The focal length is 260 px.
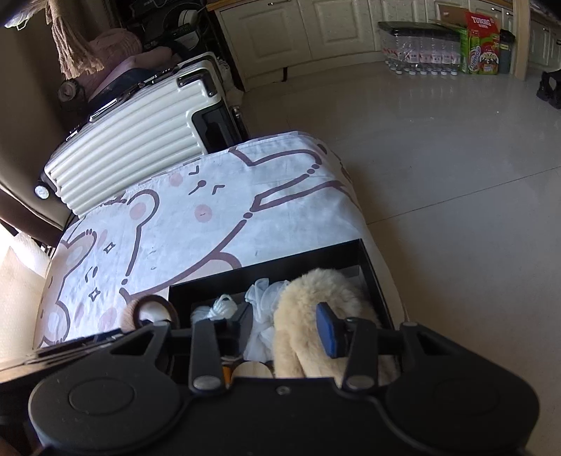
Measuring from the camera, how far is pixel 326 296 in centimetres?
20.7

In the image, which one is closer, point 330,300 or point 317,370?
point 317,370

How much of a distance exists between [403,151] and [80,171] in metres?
0.834

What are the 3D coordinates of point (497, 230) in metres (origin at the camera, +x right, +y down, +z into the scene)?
(0.474, -0.030, 0.443)

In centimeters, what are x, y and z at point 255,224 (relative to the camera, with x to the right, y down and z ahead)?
(-4.2, -2.7, 36.6)

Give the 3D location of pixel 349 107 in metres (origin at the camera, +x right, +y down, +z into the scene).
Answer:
(0.235, -0.498, 0.846)

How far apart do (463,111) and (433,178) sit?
46.6 centimetres

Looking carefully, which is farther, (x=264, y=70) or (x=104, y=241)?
(x=264, y=70)

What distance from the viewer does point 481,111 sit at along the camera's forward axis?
2.301 feet

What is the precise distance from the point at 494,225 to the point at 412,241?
22.1 cm

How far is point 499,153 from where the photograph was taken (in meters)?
0.566

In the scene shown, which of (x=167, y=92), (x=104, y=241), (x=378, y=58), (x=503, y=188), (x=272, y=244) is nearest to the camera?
(x=272, y=244)

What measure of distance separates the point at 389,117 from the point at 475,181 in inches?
14.90

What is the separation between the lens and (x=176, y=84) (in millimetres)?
381

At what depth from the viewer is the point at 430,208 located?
1.708 feet

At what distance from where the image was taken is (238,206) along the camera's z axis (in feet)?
1.308

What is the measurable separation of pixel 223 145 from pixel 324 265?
0.383 metres

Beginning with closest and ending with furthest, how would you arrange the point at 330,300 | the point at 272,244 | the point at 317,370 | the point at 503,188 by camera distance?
the point at 317,370, the point at 330,300, the point at 272,244, the point at 503,188

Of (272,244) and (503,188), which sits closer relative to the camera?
(272,244)

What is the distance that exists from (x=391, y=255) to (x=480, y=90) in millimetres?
1050

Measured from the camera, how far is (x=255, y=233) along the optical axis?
1.168ft

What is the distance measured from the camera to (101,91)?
0.505 m

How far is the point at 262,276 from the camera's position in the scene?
258 mm
